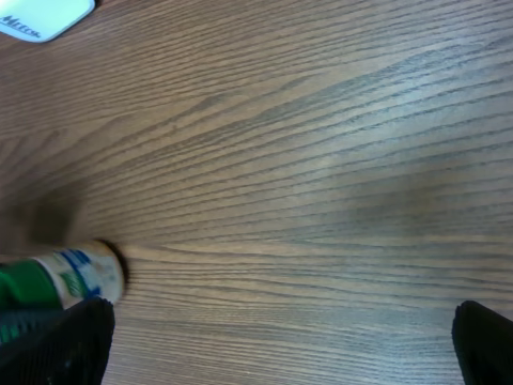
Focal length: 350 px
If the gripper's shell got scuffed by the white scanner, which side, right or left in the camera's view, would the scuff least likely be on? right
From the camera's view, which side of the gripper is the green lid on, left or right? left
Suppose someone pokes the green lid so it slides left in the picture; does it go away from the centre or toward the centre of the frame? away from the centre
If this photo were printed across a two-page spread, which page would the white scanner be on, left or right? left
